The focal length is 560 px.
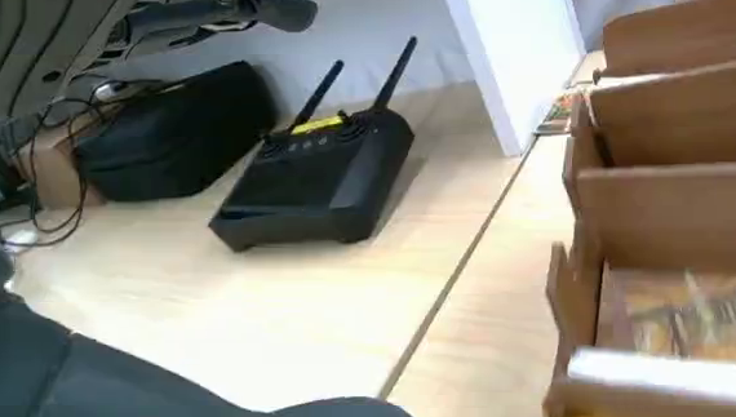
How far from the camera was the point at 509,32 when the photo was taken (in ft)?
1.418

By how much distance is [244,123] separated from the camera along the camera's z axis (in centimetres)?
76.1

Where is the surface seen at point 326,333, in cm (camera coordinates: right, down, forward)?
(-2.8, 8.3, 37.9)

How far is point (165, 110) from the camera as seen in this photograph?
70.8 centimetres

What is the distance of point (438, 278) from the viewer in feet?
1.217

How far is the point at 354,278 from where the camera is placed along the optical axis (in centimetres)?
41.6

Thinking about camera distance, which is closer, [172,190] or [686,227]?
[686,227]

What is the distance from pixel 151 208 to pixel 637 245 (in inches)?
26.16

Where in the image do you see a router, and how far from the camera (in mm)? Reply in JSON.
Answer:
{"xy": [316, 180], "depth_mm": 478}

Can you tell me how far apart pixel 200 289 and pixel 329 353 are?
196 mm

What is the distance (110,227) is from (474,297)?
0.597 m

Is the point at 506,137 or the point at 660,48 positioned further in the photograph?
the point at 506,137

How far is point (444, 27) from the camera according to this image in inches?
23.54

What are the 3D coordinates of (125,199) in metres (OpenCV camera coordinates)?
(-0.344, -0.014, 0.799)

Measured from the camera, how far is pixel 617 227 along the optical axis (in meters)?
0.227

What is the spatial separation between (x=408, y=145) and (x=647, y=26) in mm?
277

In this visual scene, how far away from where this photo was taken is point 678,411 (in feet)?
0.562

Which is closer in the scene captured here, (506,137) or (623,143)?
(623,143)
